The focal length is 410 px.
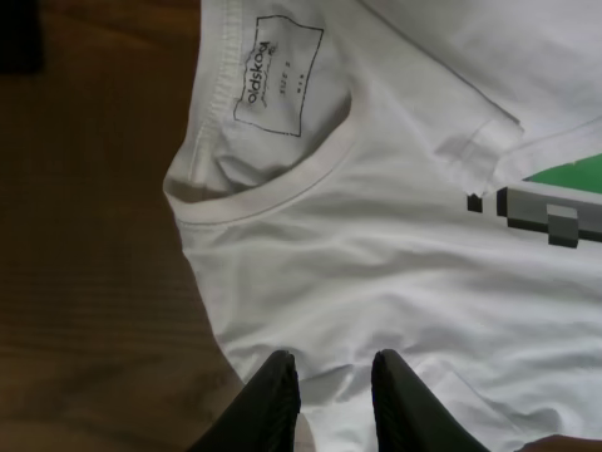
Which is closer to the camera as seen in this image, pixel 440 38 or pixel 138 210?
pixel 440 38

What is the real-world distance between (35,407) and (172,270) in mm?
135

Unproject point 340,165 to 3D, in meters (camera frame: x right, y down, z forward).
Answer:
(0.022, -0.033, 0.222)

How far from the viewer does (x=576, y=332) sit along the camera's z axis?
244 millimetres

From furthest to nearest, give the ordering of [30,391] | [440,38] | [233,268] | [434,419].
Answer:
[30,391] > [233,268] > [440,38] > [434,419]

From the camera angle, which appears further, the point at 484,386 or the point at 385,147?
the point at 484,386

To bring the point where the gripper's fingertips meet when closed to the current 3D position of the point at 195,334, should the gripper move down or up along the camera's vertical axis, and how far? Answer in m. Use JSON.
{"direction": "down", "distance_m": 0.034}

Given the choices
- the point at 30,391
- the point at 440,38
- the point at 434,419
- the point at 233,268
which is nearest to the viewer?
the point at 434,419

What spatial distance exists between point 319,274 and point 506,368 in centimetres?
13.9

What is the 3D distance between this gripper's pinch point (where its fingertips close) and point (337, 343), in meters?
0.16

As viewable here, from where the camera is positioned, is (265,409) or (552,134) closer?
(265,409)

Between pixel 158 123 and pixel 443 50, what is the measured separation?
0.16 m

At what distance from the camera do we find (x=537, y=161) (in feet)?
0.72

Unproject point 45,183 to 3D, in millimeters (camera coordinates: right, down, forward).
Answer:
(-144, -24, 241)

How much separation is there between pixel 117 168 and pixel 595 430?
35.5 centimetres

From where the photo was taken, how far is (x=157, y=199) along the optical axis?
0.24 metres

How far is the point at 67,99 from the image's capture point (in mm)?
229

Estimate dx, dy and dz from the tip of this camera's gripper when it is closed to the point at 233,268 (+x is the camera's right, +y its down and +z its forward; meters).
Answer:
(-0.045, -0.010, 0.143)

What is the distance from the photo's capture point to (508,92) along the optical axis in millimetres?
212

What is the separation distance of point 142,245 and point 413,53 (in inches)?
7.37

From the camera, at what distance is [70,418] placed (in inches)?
11.00

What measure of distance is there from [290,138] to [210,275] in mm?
91

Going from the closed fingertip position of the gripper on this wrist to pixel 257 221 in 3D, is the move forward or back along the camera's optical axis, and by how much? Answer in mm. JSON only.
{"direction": "forward", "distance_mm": 135}

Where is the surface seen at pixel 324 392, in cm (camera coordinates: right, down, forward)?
(1.5, 10.5, 25.7)

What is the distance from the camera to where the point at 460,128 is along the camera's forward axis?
8.53 inches

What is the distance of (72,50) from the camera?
0.22 metres

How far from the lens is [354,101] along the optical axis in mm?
215
